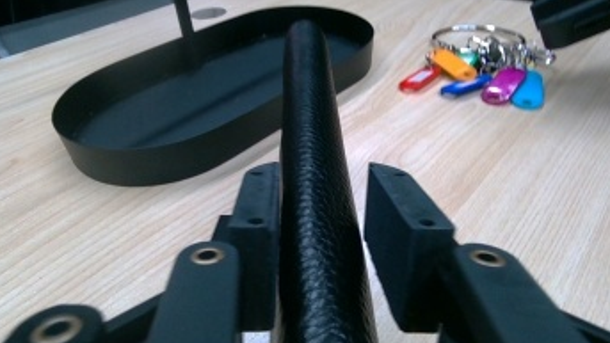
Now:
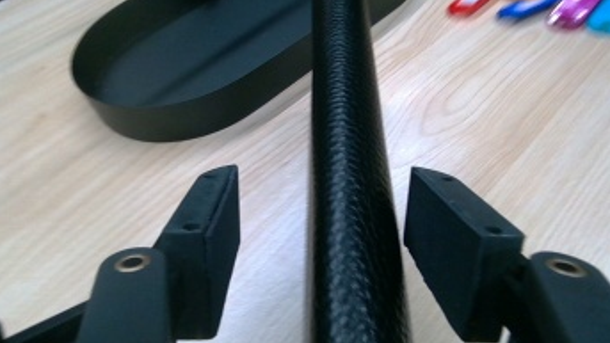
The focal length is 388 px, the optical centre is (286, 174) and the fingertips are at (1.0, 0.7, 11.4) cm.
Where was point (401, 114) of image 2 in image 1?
[361, 165]
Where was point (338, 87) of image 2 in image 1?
[305, 109]
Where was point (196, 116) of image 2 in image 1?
[171, 161]
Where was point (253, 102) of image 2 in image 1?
[226, 152]
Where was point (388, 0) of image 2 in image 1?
[349, 75]
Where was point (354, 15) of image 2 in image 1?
[319, 63]
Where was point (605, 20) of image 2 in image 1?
[526, 98]
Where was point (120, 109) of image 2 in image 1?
[99, 151]
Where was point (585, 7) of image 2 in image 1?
[510, 87]
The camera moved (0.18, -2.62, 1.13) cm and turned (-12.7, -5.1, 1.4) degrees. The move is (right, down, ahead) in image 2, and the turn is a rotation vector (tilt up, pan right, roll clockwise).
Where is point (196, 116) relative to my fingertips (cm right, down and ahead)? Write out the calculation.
In image 1: (171, 161)
Lens distortion: small
Without the rotation = (171, 161) rotated by (12.7, 5.1, -1.4) degrees = (203, 77)
Shift in y = 77 - 116 = -39 px
Pixels from centre = 77 - 174 = -97 px
Depth = (focal length * move down - pixels from centre * move ahead) / shift = (388 * (-2.62) - (-97) * 1.13) / (-39) = (-1016.56 - (-109.61)) / (-39) = -906.95 / (-39) = 23.3 cm
Right of the camera = (x - centre x) * depth / focal length = (196 - 286) * 23.3 / 388 = -5.4 cm
Down from the camera = (y - centre y) * depth / focal length = (116 - 174) * 23.3 / 388 = -3.5 cm
Offset = (right, down, depth) - fingertips = (-5.4, -3.5, 23.3) - (1.0, 0.7, 11.4) = (-6.4, -4.2, 11.9) cm
Would the fingertips close on that exact spot? no
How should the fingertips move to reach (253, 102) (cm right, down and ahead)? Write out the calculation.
In image 1: (226, 152)
Lens distortion: small
Without the rotation = (226, 152) rotated by (12.7, 5.1, -1.4) degrees = (258, 65)
Shift in y = 65 - 102 = -37 px
Pixels from centre = 65 - 174 = -109 px
Depth = (focal length * move down - pixels from centre * move ahead) / shift = (388 * (-2.62) - (-109) * 1.13) / (-37) = (-1016.56 - (-123.17)) / (-37) = -893.39 / (-37) = 24.1 cm
Right of the camera = (x - centre x) * depth / focal length = (253 - 286) * 24.1 / 388 = -2.0 cm
Down from the camera = (y - centre y) * depth / focal length = (102 - 174) * 24.1 / 388 = -4.5 cm
Offset = (right, down, depth) - fingertips = (-2.0, -4.5, 24.1) - (1.0, 0.7, 11.4) = (-3.0, -5.2, 12.7) cm
Would the fingertips close on that exact spot? no
